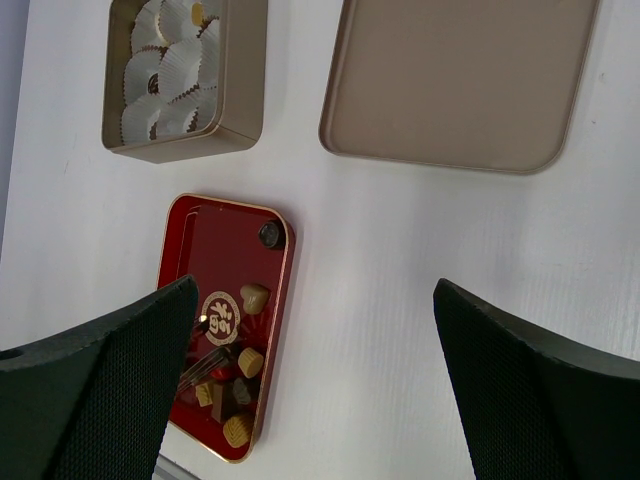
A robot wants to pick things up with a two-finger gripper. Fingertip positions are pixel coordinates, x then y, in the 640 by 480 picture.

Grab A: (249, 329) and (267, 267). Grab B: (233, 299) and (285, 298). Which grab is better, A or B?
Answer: A

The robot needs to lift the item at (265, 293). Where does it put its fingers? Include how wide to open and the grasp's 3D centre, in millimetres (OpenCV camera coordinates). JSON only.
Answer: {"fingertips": [[255, 272], [259, 325]], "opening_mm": 51, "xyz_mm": [-62, 56, 374]}

